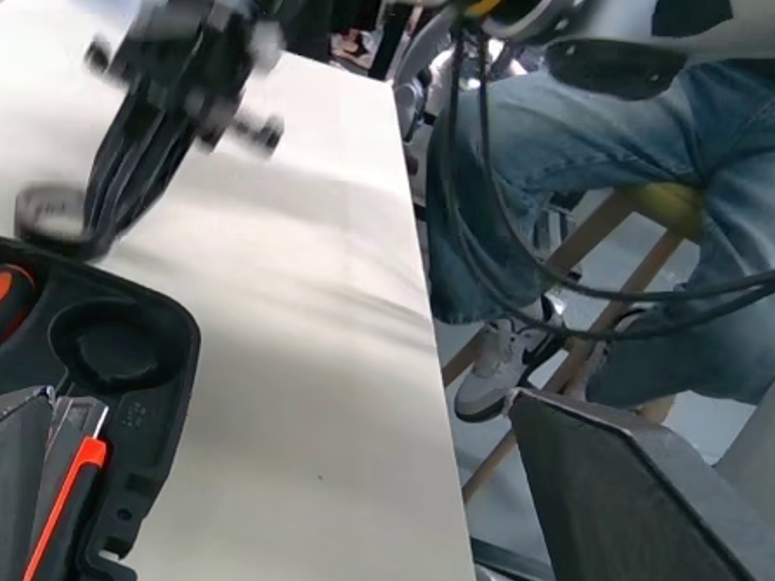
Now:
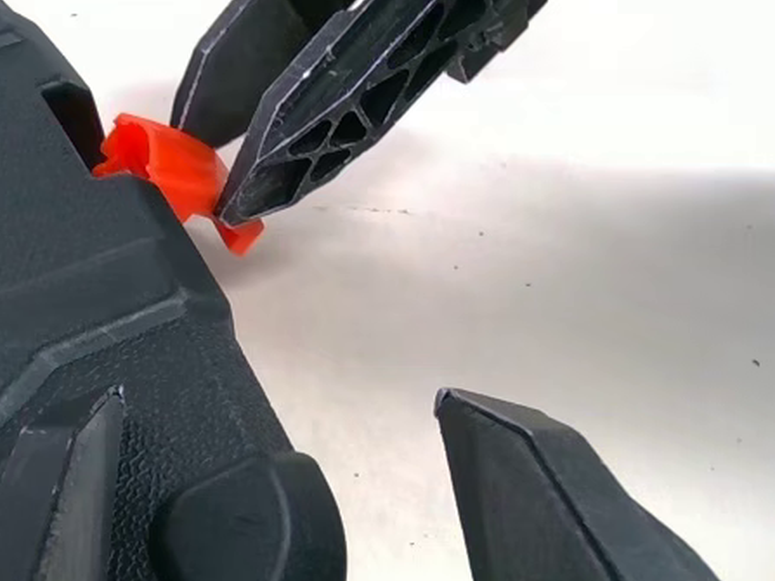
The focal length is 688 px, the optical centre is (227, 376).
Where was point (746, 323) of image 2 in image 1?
[324, 459]
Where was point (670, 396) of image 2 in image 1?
[261, 502]
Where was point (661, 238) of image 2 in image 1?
[286, 398]
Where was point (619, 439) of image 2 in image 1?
[220, 528]
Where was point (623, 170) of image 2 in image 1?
[274, 350]
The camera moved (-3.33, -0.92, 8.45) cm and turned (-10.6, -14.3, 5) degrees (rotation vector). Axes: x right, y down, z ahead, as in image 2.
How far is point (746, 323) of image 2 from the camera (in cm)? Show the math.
Same point in image 1: (324, 459)
Lens distortion: too large to triangulate
Estimated depth ≈ 19.1 cm
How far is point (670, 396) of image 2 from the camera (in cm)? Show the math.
Same point in image 1: (261, 502)
Lens distortion: small
Corrected for the turn = (261, 502) rotated by (10.6, 14.3, -5) degrees = (443, 364)
Shift in x = 443 - 670 = -227 px
Pixels from centre = 443 - 227 = 216 px
Depth = (focal length * move right - pixels from centre * move ahead) / shift = (688 * (-3.33) - 216 * 8.45) / (-227) = (-2291.04 - 1825.2) / (-227) = -4116.24 / (-227) = 18.1 cm
